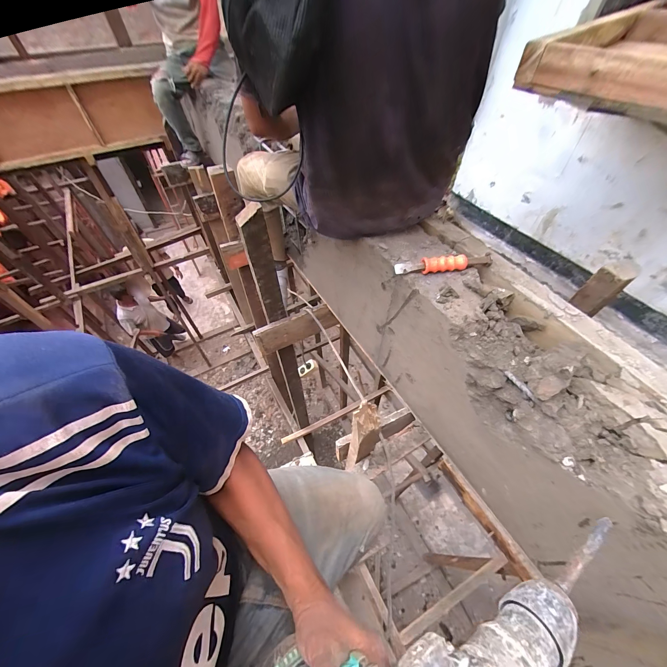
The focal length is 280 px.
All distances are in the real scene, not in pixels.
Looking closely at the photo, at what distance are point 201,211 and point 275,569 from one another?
1.86 m

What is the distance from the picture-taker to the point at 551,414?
0.46 meters

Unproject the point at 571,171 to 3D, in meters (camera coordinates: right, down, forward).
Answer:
(0.890, -0.608, 1.062)

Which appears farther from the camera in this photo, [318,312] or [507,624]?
[318,312]

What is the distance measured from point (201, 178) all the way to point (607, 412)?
75.17 inches

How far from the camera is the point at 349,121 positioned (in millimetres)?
454

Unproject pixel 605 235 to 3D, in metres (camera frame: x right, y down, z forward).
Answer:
(1.015, -0.366, 1.057)

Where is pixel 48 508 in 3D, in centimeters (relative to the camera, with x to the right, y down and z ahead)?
(-14.4, 8.8, 14.3)

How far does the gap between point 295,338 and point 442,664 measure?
1.01 metres

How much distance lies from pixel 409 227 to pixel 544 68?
34.4 cm

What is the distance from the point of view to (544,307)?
540 mm

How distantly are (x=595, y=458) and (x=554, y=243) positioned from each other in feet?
3.68

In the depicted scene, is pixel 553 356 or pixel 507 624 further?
pixel 553 356

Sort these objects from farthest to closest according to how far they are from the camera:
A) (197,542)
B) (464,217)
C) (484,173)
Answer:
(464,217)
(484,173)
(197,542)

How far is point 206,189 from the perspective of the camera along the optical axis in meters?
1.62

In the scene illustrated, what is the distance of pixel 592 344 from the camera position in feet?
1.60

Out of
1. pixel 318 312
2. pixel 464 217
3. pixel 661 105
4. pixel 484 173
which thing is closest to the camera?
pixel 661 105

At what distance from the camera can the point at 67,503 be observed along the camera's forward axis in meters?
0.15

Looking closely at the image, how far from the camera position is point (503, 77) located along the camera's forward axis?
3.595 feet

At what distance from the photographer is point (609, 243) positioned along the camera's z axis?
1.05 meters

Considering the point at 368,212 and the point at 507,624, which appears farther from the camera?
the point at 368,212

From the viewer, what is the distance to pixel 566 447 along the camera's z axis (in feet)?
1.44

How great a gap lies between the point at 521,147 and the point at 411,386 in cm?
115.6
